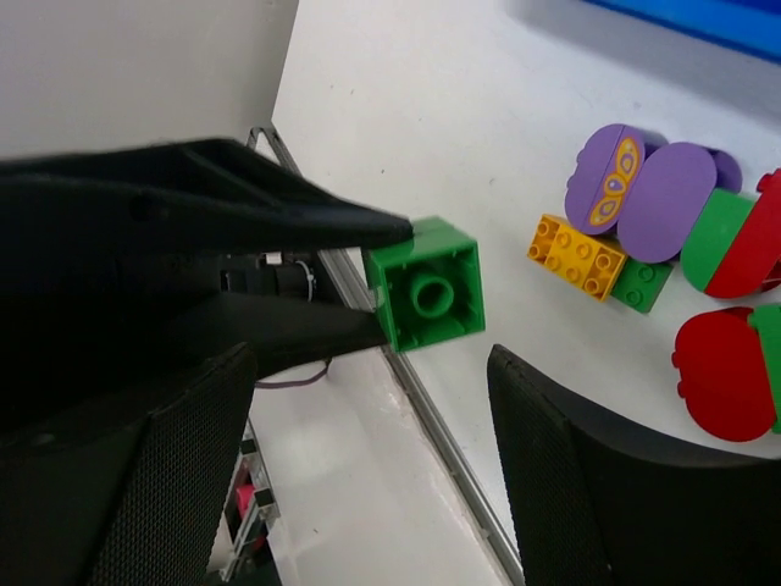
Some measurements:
- the yellow brick at pixel (x=590, y=263) real width (centimetres): 2.9
- the yellow brick at pixel (x=590, y=263) → the small green brick at pixel (x=641, y=281) length (centimetres): 3.1
